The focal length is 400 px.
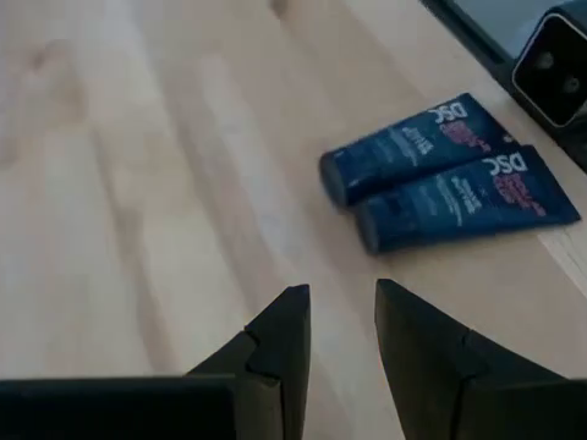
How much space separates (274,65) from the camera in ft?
0.837

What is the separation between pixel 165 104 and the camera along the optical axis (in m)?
0.250

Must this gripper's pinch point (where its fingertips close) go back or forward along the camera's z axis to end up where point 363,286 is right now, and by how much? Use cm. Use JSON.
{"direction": "forward", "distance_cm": 7.5}

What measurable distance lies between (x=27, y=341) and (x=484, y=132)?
9.91 inches

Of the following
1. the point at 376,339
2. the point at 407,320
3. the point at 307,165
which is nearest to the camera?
the point at 407,320

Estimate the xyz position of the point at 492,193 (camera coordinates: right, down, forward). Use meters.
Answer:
(0.093, -0.012, 0.182)

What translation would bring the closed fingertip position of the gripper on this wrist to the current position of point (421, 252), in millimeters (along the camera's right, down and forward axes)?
(49, -5, 79)

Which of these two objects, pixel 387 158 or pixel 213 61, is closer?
pixel 387 158

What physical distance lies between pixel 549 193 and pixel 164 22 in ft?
0.890

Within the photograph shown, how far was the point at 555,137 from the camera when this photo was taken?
0.673 feet

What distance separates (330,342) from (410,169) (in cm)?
8.8

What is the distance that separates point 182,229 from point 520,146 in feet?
0.595

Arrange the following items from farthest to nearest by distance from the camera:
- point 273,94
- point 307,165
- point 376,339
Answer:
point 273,94 > point 307,165 > point 376,339

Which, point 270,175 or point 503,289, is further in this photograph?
point 270,175

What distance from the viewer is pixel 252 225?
0.205 meters

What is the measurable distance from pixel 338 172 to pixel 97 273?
13.2cm

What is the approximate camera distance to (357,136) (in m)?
0.223

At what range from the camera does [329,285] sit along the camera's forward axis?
0.187m

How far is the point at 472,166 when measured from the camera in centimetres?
18.9

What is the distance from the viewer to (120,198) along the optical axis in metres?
0.222

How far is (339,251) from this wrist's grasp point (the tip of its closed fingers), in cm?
8.5

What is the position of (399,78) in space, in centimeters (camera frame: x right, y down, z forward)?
(6.4, -8.6, 23.9)

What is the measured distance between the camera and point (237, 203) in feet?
0.697

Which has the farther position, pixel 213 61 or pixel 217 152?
pixel 213 61

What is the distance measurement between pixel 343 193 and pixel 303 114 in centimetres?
7.4

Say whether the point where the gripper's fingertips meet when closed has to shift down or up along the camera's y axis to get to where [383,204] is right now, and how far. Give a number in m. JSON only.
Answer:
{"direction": "up", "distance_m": 0.027}

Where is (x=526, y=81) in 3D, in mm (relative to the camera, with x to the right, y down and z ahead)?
(124, -74, 207)
